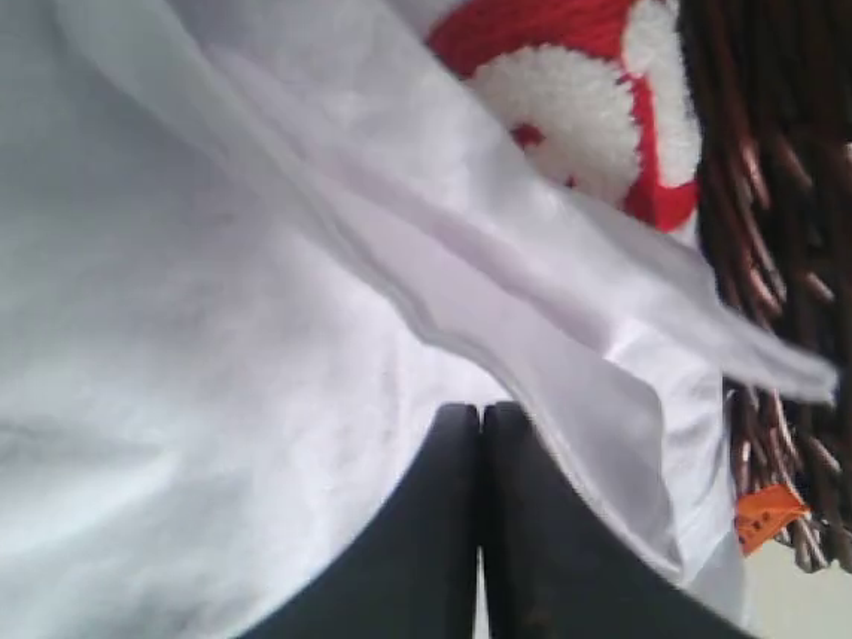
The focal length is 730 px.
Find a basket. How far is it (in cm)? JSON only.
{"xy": [849, 222], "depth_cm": 18.2}
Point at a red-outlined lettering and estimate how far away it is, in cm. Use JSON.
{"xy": [581, 90], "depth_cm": 15.7}
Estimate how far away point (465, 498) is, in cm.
8.7
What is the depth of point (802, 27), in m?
0.16
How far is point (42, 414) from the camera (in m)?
0.11
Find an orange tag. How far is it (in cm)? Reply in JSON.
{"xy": [767, 516], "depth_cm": 24.1}
